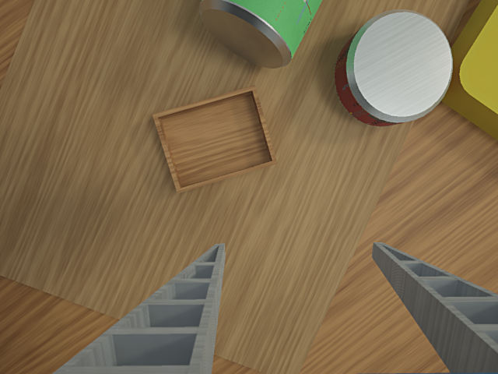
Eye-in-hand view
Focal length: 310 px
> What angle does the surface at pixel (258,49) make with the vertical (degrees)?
0
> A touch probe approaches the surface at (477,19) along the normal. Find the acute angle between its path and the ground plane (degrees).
0
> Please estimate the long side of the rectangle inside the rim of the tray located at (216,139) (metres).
0.08
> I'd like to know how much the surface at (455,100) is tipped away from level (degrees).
90
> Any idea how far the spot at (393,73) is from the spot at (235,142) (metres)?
0.13
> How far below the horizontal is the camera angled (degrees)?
84
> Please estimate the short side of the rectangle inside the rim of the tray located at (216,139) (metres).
0.06
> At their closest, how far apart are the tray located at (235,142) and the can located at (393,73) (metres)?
0.07
